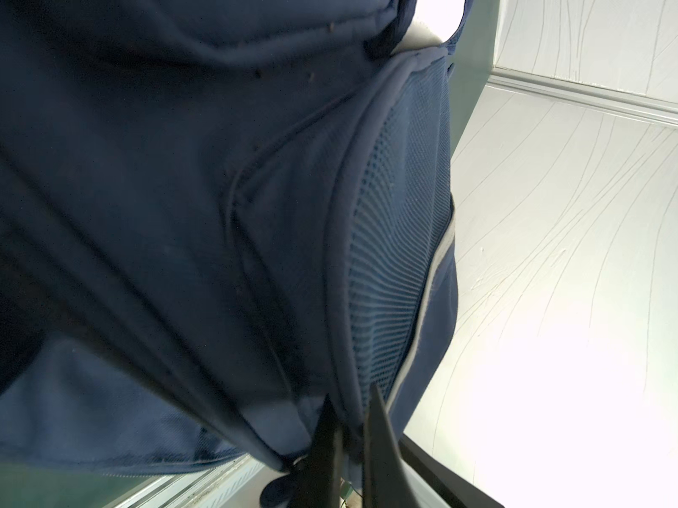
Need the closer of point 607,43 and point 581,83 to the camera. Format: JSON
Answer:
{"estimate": "point 607,43"}
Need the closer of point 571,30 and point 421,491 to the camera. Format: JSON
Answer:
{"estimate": "point 421,491"}
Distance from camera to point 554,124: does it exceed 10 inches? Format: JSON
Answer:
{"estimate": true}
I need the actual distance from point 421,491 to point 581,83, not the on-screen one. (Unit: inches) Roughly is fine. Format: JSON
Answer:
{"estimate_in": 31}
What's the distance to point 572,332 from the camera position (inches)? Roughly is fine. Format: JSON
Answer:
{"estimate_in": 24}
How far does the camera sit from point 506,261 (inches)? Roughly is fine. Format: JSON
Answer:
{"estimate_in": 27}
